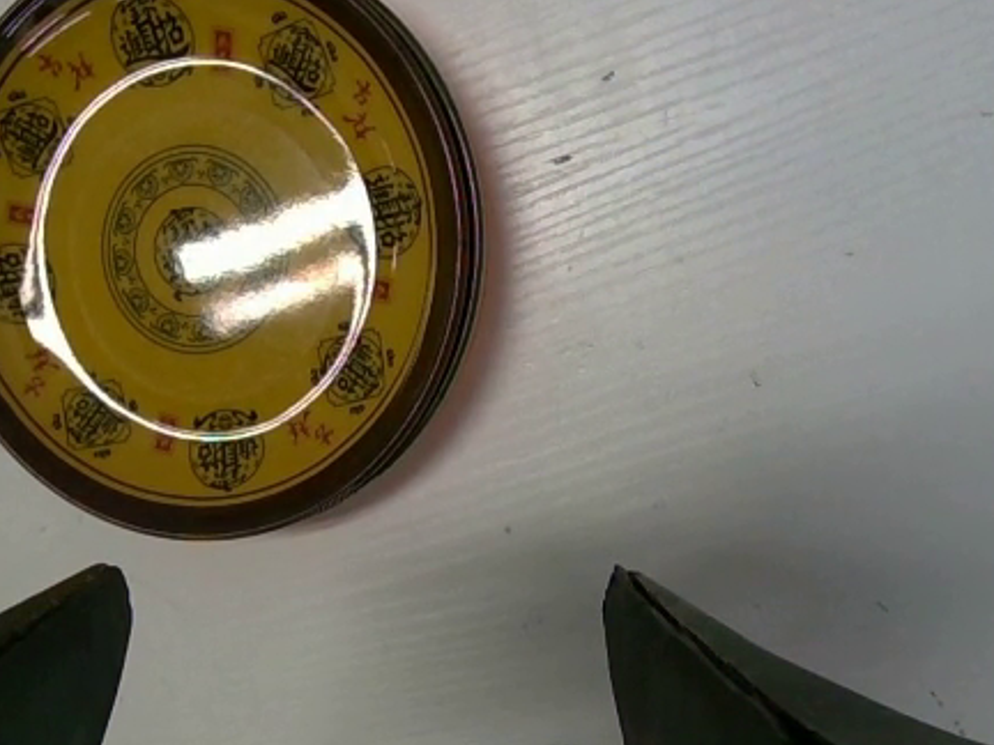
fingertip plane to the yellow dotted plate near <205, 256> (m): 0.122
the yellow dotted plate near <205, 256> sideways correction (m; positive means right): -0.048
